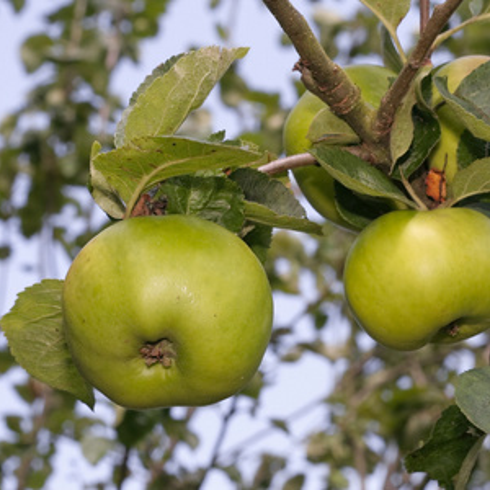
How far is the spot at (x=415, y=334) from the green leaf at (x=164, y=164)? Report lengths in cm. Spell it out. Thirteen centimetres
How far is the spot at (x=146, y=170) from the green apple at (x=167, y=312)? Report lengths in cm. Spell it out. Six centimetres
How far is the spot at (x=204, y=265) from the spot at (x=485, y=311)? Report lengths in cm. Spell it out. Twelve centimetres
